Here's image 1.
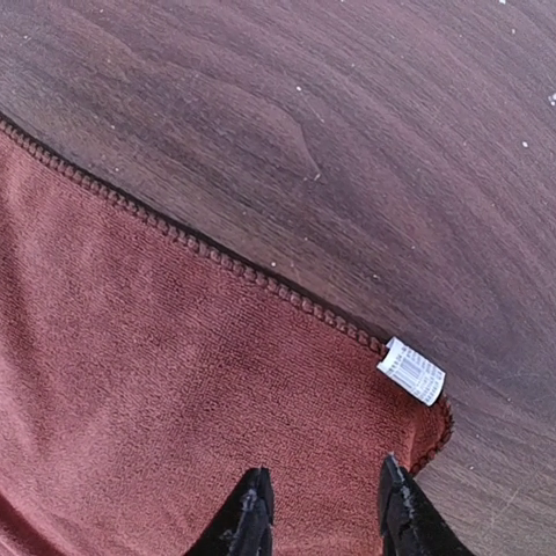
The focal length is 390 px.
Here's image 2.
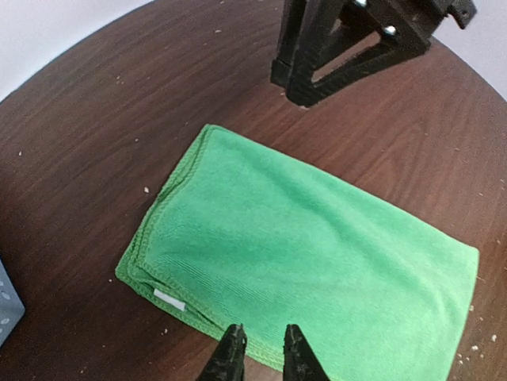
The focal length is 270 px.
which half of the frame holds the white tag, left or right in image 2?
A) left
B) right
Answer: A)
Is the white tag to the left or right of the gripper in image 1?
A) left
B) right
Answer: B)
